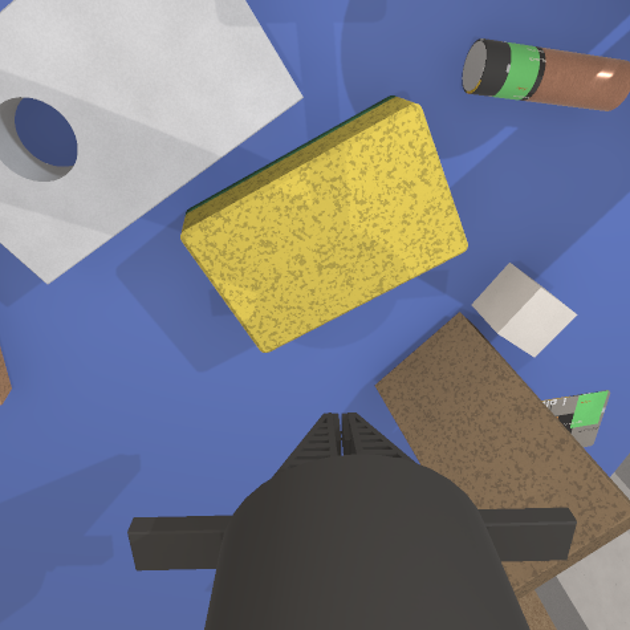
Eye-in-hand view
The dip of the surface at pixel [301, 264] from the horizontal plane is 0°.
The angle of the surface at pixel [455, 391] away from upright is 16°.
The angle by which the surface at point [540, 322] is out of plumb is 90°.
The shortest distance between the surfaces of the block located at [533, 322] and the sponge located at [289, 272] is 4.9 centimeters.
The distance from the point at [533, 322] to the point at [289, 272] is 13.4 centimeters.
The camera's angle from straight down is 31°.
